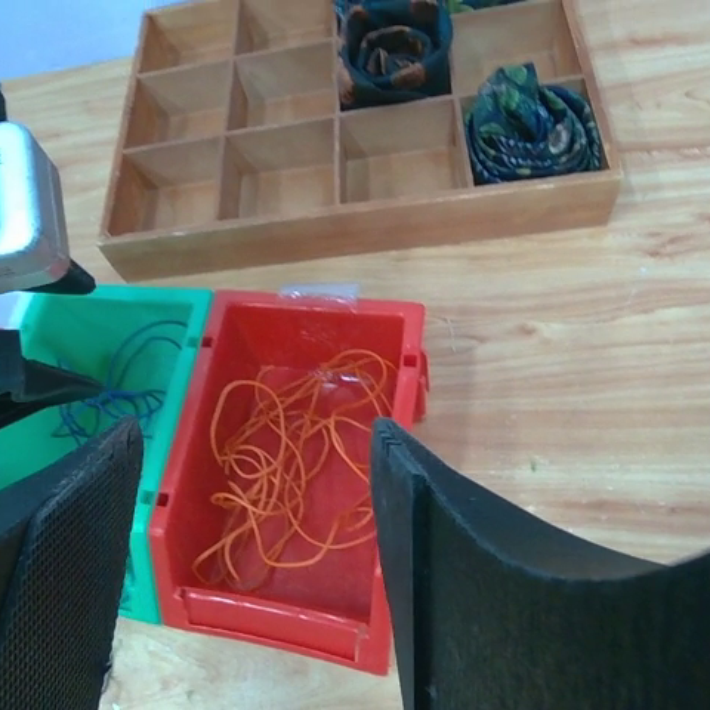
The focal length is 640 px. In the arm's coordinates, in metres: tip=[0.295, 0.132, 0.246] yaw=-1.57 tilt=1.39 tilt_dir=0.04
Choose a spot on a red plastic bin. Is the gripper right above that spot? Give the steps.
Red plastic bin: pixel (312, 614)
Spot straight below the gripper: (372, 595)
Gap right in the picture ≈ -0.024 m
Gap up in the picture ≈ -0.014 m
Picture right, in the arm's axes = (cos(yaw), sin(yaw)) = (cos(-1.57), sin(-1.57)) = (0.001, -1.000)
Picture up, in the arm's axes = (-sin(yaw), cos(yaw)) = (1.000, 0.001)
Move = gap right * picture right + gap up * picture up = -0.024 * (0.001, -1.000) + (-0.014) * (1.000, 0.001) = (-0.014, 0.024) m
New position = tip + move = (0.295, 0.132) + (-0.014, 0.024) = (0.281, 0.156) m
Length of the move = sqrt((-0.014)^2 + 0.024^2) = 0.028 m
Lined up (within 0.02 m)? 0.028 >= 0.02, so no
